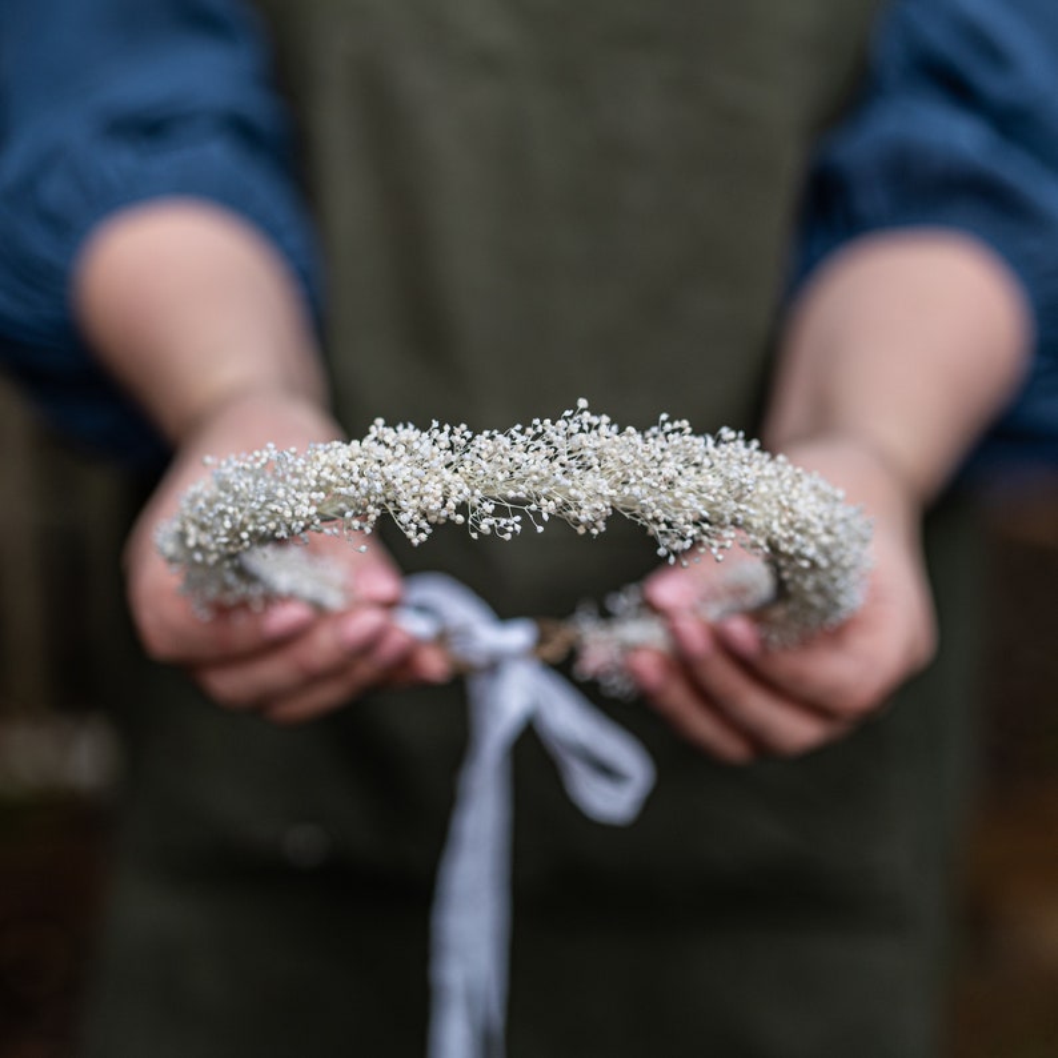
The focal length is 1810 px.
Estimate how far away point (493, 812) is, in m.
0.64
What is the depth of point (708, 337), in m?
0.72
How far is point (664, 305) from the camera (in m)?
0.73
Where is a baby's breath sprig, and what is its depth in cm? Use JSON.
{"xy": [520, 496], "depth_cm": 49.3}
